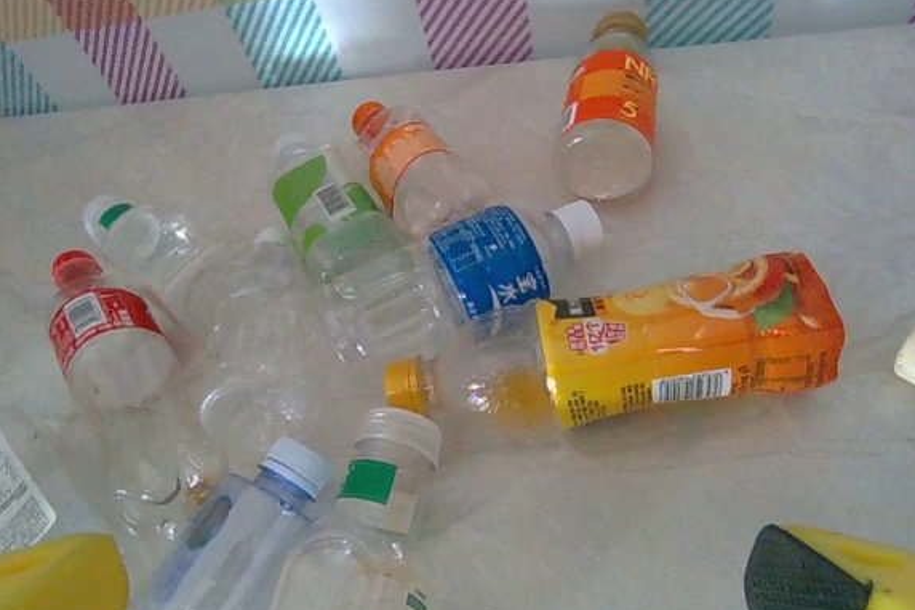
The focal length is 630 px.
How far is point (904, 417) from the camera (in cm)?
28.3
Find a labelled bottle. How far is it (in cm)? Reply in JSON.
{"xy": [605, 138], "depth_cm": 36.1}
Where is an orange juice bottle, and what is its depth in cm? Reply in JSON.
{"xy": [755, 327], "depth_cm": 26.4}
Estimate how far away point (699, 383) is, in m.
0.28
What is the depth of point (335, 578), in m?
0.26
